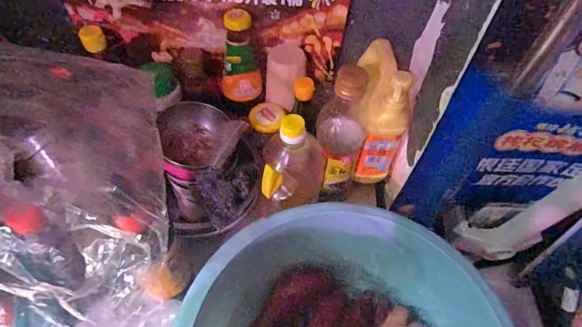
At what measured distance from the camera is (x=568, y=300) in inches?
27.70

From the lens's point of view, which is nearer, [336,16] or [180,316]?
[180,316]

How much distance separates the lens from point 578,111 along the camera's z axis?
19.21 inches

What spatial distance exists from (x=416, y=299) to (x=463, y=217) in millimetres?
180

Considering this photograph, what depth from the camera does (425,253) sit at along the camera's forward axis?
0.521 m

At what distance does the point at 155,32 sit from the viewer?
60.1 centimetres

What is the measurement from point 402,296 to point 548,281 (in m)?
0.347

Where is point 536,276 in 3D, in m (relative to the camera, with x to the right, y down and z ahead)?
(0.456, 0.211, 0.737)

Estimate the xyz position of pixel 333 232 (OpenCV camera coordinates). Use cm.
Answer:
(5.8, 9.4, 53.8)

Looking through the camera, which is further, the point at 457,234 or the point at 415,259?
the point at 457,234

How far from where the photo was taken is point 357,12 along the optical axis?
0.583 meters

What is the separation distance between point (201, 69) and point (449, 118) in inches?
14.95

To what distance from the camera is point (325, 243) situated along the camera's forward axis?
54.6 cm

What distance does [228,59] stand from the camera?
59.3cm

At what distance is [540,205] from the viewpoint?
0.572m

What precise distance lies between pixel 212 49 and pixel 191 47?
3.8 cm

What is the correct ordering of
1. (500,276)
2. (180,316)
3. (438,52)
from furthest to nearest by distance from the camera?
(500,276) → (438,52) → (180,316)

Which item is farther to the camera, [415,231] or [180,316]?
[415,231]

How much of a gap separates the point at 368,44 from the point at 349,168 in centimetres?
19.8

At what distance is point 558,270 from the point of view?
706 mm

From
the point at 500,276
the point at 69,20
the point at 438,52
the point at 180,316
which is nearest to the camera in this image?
the point at 180,316

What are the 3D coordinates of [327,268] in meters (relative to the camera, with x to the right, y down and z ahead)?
(0.051, 0.149, 0.563)

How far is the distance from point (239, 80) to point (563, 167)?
502 mm
